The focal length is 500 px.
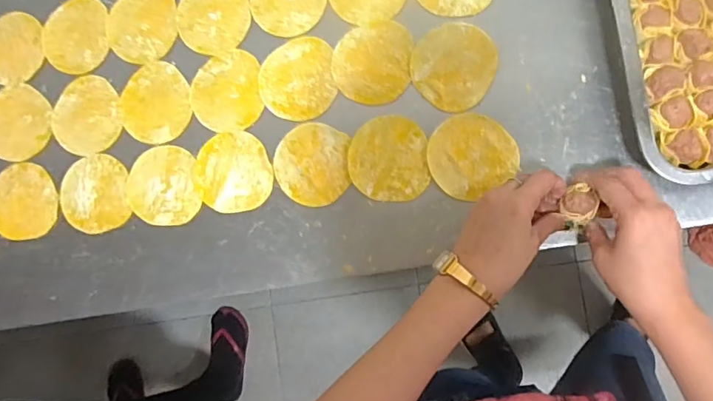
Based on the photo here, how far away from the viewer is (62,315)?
554mm

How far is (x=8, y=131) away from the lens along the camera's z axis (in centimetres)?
58.3

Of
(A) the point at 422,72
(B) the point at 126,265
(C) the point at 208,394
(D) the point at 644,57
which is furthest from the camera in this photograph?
(C) the point at 208,394

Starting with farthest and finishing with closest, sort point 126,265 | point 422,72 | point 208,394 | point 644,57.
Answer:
point 208,394, point 126,265, point 422,72, point 644,57

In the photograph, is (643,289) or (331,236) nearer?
(643,289)

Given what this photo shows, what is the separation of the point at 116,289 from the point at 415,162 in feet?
1.102

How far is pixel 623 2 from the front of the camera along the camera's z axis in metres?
0.399

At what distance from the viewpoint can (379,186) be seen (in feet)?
1.593

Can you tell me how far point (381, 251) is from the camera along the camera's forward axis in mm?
475

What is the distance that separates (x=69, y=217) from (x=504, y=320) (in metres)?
0.951

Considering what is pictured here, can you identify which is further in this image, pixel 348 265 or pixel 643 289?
pixel 348 265

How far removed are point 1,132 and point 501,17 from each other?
21.21 inches

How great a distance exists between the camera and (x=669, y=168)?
1.250 ft

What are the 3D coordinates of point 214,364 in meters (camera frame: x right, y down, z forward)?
(-0.351, 0.418, 1.307)

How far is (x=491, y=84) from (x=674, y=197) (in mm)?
195

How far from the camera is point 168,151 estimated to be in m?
0.539

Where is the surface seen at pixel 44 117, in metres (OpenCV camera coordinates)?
(-0.328, -0.088, 0.578)

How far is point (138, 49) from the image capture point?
562 mm

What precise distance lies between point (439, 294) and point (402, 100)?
0.201 meters

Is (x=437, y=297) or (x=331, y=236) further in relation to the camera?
(x=331, y=236)

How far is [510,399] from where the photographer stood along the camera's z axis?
0.369 meters

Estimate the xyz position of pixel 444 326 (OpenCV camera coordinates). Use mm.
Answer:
(68, 96, 371)

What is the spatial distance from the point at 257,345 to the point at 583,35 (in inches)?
44.10
